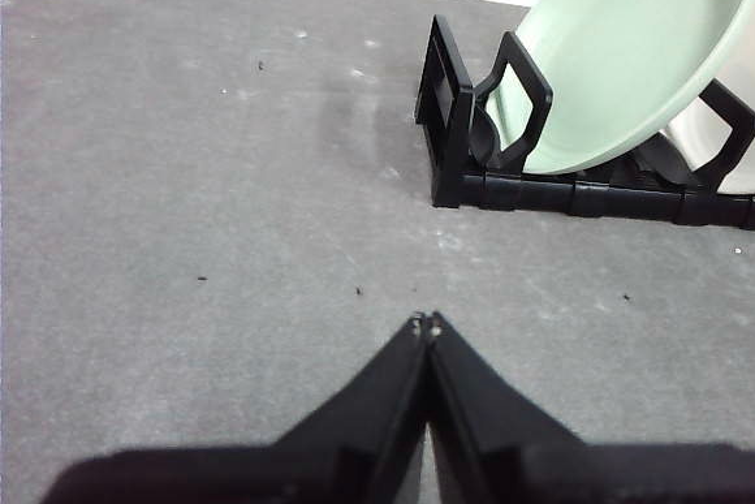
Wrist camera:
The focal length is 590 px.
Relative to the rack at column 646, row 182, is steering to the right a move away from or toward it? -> toward
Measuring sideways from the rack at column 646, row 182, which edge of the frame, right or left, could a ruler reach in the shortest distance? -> right
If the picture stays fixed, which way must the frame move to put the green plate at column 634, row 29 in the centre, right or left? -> right
